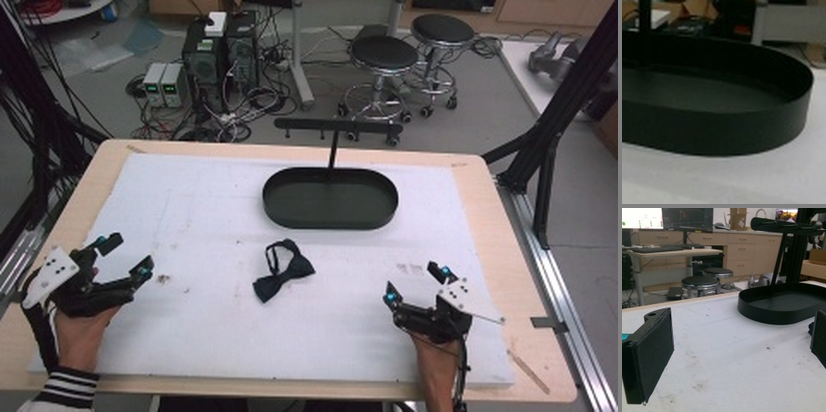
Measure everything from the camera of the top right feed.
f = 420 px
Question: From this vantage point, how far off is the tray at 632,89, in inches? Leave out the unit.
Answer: 13.9

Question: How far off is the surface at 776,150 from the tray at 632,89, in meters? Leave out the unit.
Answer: 0.138

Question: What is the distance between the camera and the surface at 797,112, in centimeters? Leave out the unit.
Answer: 28.1

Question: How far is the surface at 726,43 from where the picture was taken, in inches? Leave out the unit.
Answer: 15.3

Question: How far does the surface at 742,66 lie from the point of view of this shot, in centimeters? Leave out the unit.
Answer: 38.6

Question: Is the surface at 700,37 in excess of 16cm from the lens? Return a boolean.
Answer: True

